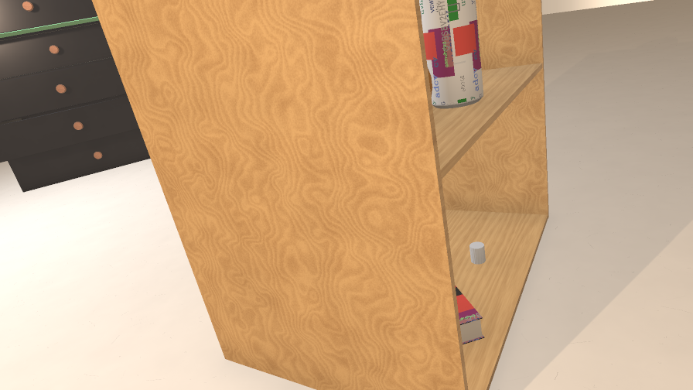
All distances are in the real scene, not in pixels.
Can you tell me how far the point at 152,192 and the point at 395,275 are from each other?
3.565ft

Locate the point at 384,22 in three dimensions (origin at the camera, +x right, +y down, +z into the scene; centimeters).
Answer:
(2.2, -9.7, 24.6)

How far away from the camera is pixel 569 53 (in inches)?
81.26

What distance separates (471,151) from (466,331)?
1.050 feet

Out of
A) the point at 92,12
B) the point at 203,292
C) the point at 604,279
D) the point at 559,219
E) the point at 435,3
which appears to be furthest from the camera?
the point at 92,12

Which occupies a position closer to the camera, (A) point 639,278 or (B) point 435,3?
(B) point 435,3

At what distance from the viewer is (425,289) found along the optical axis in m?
0.31

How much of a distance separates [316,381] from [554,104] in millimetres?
1131

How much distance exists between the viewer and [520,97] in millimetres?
607

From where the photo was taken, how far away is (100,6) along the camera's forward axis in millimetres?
364

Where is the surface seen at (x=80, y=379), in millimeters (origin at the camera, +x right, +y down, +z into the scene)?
(-316, 219, 520)

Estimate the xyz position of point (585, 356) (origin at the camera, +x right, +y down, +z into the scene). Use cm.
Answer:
(22.2, 14.9, 40.5)

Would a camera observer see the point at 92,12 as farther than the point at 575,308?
Yes

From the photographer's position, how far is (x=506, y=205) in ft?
2.23

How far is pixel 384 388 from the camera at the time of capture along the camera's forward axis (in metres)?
0.38

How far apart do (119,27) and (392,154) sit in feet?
0.85

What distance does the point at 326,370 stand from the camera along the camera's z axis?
0.41 metres

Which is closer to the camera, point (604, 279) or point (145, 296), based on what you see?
point (604, 279)

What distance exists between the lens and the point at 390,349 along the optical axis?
0.35 m

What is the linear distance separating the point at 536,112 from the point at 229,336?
490 mm

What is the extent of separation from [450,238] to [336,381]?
30.7 centimetres

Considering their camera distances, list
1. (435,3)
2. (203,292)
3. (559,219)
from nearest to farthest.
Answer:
(435,3), (203,292), (559,219)

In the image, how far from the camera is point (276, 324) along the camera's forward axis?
1.384 ft
